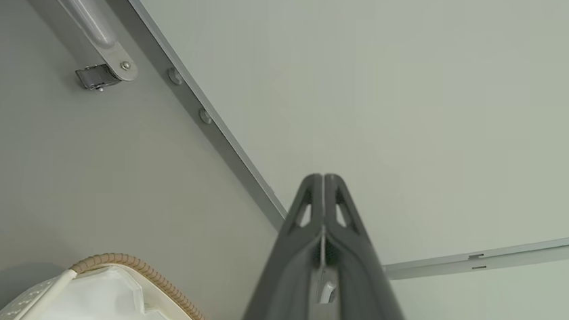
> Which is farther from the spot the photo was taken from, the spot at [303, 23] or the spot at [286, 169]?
spot at [286, 169]
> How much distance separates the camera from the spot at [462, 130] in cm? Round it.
64
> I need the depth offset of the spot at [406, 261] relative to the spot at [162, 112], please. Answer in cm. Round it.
13
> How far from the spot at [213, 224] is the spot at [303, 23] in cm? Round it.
46
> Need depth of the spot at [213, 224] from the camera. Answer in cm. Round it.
76
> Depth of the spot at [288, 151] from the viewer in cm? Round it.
77
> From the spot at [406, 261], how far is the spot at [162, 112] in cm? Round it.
73
